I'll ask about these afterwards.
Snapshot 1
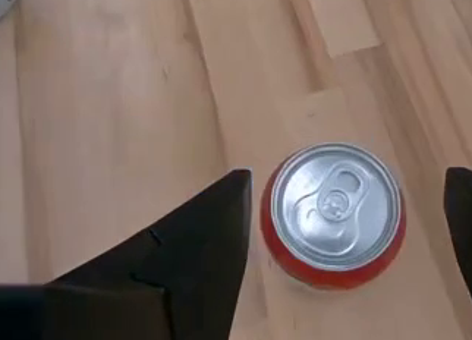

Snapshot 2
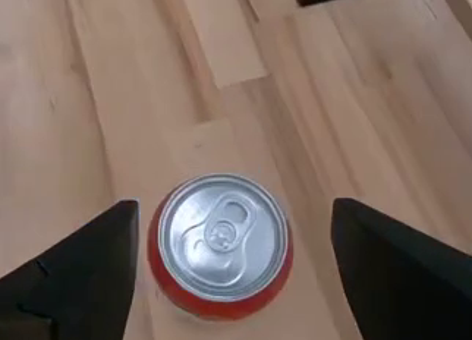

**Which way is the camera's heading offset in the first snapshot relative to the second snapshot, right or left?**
left

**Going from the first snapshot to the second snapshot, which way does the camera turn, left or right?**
right

